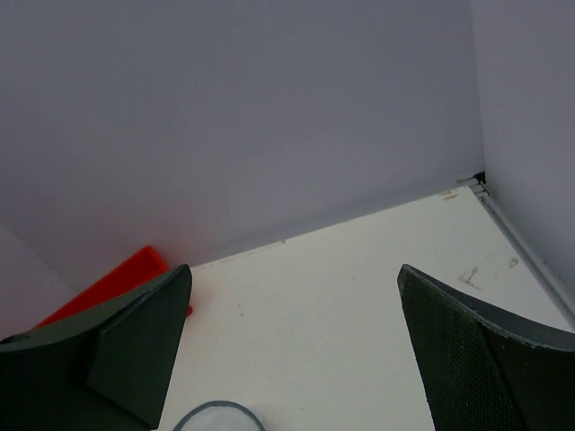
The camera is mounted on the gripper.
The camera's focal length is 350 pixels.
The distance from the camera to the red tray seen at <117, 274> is 94 centimeters.
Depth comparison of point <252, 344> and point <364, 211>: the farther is point <364, 211>.
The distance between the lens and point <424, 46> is 66 centimeters.
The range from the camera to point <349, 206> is 88 centimeters.
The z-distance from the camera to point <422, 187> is 84 centimeters.
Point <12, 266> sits 93 centimeters from the camera.
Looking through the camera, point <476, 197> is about 74 centimeters away.
